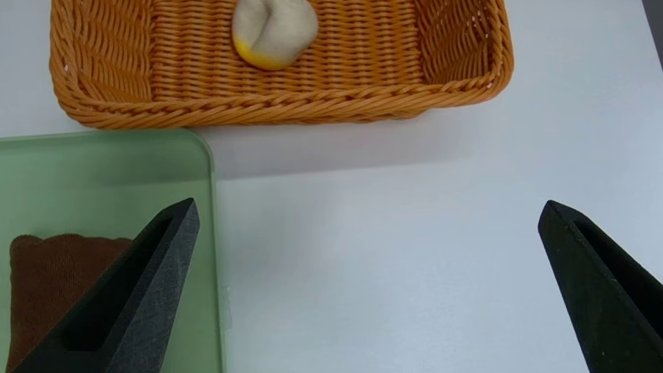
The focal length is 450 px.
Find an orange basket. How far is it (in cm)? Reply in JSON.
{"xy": [409, 53], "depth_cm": 37.4}
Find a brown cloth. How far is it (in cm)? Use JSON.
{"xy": [61, 262], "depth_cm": 27.4}
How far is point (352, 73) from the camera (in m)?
0.367
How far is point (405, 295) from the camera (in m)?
0.346
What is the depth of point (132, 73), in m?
0.338
